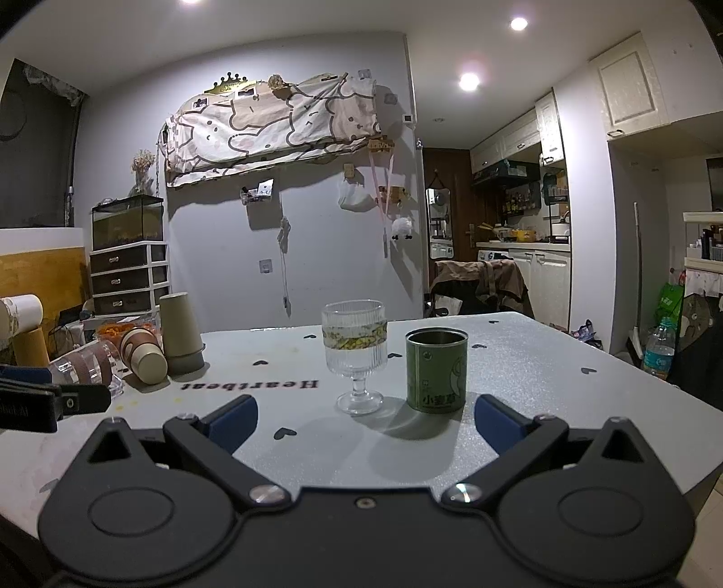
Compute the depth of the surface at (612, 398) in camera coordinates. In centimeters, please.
32
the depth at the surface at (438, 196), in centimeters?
332
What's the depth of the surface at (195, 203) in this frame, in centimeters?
124
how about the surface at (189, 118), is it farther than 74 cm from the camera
yes
